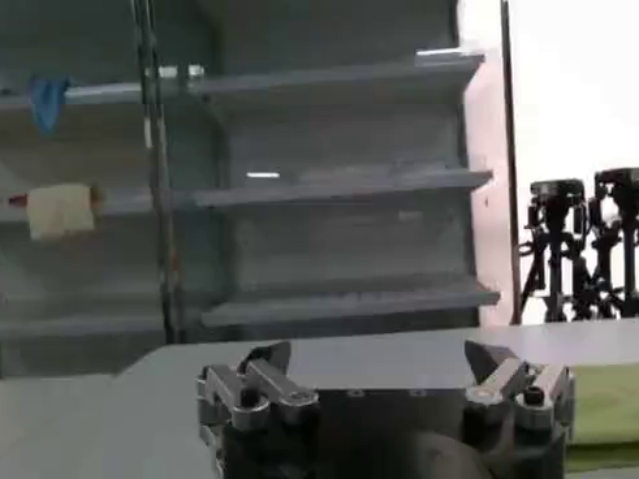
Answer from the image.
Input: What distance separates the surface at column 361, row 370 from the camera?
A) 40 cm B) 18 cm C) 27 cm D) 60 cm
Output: D
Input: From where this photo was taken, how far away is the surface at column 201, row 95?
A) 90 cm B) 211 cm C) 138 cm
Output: C
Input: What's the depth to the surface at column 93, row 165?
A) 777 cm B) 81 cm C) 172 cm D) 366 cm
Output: C
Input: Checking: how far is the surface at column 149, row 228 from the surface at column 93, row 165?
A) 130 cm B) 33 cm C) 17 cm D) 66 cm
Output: B
